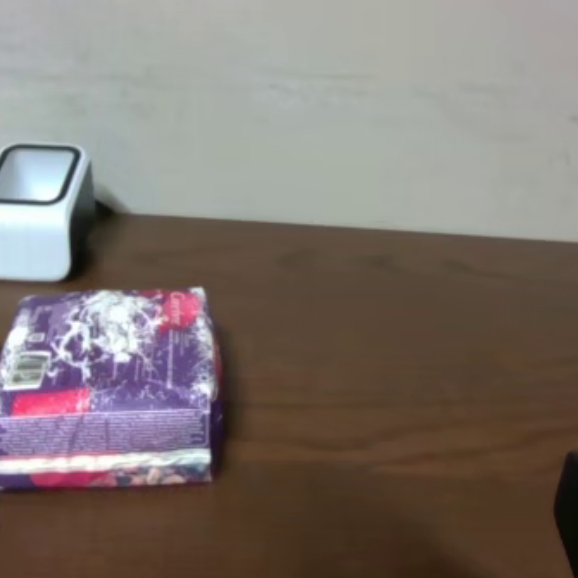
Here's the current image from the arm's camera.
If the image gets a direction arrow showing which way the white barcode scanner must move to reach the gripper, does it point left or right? Right
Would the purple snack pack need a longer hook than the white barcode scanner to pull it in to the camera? No
